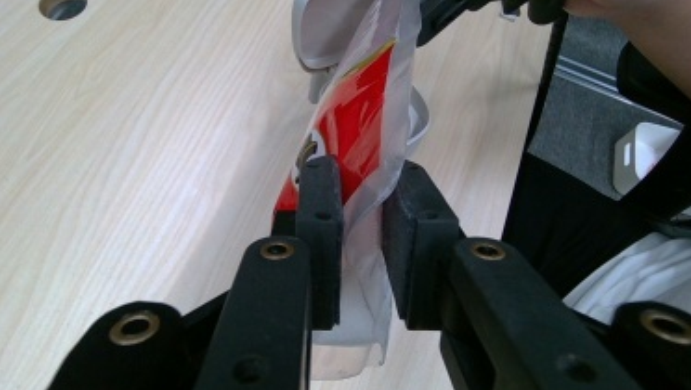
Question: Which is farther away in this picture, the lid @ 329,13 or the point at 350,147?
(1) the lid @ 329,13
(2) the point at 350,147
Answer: 1

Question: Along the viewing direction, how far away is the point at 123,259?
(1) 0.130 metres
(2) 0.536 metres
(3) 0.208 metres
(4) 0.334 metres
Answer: 4

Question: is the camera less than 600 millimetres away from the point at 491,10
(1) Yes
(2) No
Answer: 1

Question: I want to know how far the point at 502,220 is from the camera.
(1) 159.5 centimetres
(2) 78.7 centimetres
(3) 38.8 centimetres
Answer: 3

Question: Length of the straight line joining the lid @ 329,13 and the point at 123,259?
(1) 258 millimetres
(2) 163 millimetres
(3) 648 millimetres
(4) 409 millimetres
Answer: 1

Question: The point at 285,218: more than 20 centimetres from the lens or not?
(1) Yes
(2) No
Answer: 2

